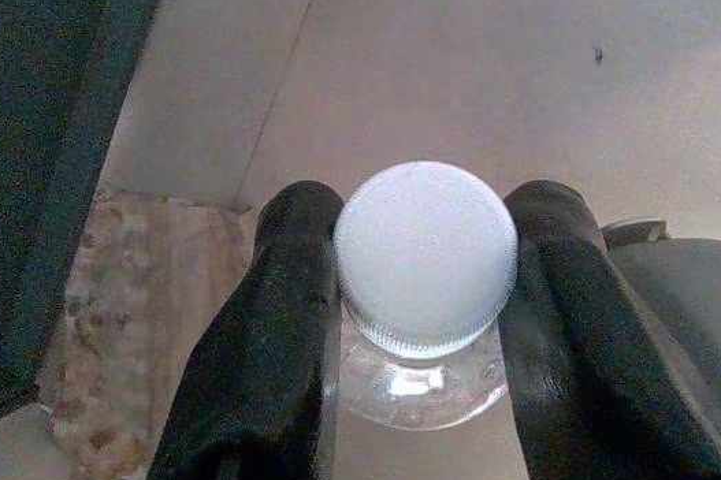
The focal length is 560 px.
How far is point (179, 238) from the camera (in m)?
0.76
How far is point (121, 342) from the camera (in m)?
0.81
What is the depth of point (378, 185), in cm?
8.5
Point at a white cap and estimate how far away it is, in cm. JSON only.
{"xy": [423, 233], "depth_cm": 8.3}
